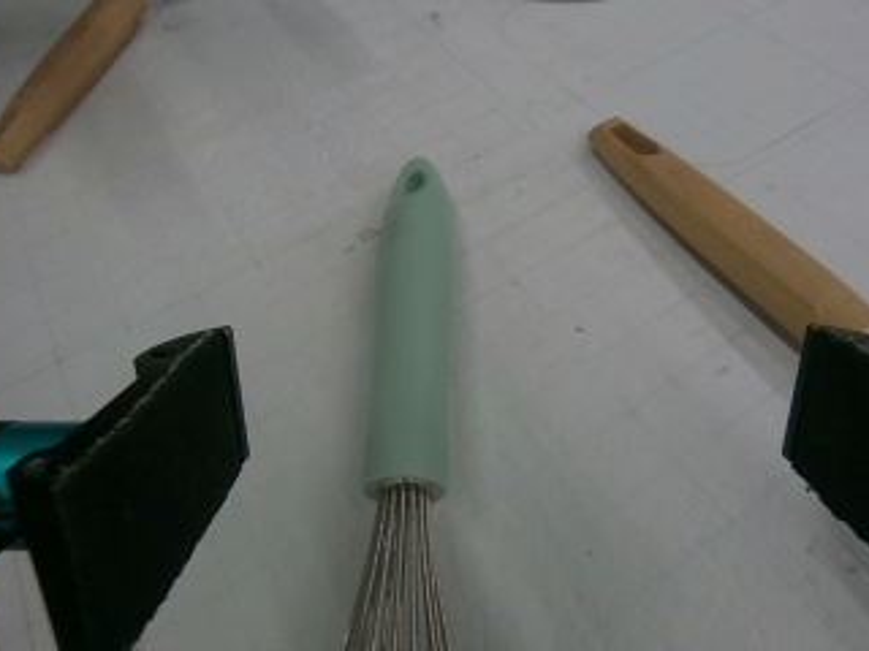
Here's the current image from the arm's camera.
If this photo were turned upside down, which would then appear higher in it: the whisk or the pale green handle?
The whisk
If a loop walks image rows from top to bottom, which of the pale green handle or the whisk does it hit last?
The whisk
